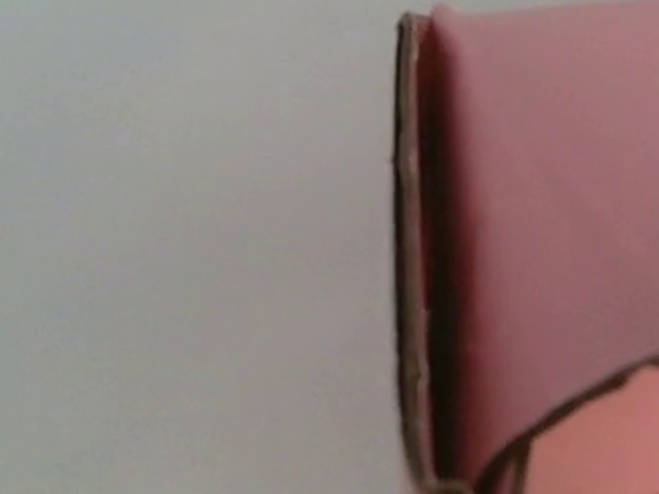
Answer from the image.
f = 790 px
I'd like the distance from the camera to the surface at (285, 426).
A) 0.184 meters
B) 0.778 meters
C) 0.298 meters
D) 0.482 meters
C
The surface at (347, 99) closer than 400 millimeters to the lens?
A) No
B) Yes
B
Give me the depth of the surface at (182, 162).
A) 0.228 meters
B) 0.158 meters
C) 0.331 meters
C
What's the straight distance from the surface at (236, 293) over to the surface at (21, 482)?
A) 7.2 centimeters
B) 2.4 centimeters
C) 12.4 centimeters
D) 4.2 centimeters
C
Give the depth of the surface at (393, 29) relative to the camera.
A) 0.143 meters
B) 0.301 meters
B
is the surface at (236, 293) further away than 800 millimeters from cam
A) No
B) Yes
A
